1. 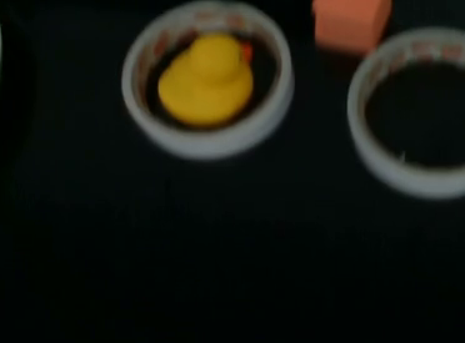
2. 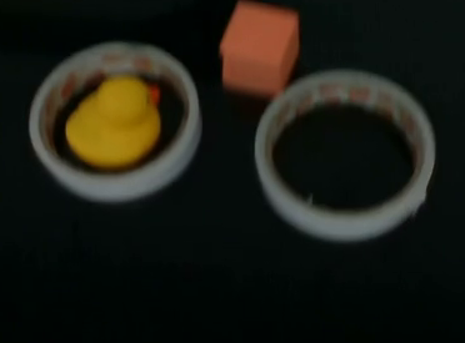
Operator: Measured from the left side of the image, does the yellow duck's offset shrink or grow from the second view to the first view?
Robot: grow
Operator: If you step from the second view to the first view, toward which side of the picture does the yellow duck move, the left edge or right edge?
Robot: right edge
